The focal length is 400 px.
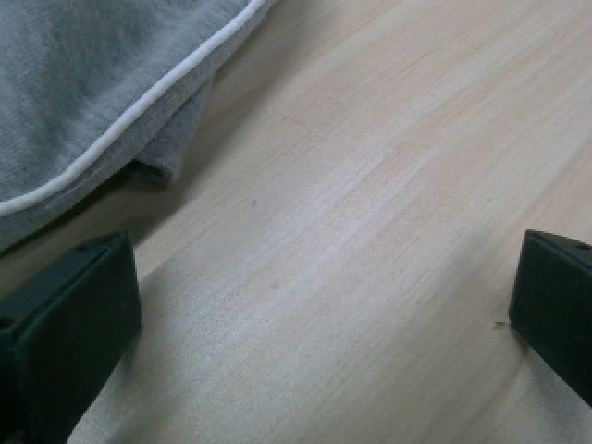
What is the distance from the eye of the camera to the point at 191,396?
91 mm

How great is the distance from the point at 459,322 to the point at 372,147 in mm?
57

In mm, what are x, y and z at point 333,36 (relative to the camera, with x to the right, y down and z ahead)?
(14, -68, 148)

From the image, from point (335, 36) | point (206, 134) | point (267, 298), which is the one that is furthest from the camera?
point (335, 36)

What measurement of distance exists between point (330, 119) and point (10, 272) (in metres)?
0.10

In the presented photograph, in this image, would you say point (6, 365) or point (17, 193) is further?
point (17, 193)

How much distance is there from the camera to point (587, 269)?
7.1 cm

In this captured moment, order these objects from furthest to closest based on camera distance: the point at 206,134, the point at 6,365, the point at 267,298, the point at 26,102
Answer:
the point at 206,134 > the point at 267,298 > the point at 26,102 > the point at 6,365

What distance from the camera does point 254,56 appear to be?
0.14m

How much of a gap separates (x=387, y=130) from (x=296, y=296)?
0.06 meters

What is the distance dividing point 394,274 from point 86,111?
3.37 inches

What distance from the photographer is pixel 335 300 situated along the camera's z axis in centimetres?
10.3

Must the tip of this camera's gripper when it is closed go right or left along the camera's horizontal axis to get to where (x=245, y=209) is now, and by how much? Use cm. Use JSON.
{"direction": "left", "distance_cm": 2.1}

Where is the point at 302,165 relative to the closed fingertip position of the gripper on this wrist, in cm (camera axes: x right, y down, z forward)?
(-0.5, -2.5, 0.7)

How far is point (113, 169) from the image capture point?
0.10 m

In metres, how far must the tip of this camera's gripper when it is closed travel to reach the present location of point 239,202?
0.03

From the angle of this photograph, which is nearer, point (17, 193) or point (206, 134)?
point (17, 193)

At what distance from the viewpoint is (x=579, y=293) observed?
72 mm

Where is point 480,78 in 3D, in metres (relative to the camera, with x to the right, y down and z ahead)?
(0.064, -0.050, 0.140)

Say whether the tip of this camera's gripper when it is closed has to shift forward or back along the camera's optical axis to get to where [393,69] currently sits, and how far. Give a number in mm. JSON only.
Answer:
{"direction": "forward", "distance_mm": 27}

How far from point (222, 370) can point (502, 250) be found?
0.08 m

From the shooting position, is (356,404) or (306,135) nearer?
(356,404)

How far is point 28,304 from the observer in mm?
59

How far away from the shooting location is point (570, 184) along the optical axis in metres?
0.12

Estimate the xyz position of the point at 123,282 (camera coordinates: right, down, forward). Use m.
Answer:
(-0.035, 0.012, 0.079)

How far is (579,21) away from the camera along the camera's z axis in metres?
0.16
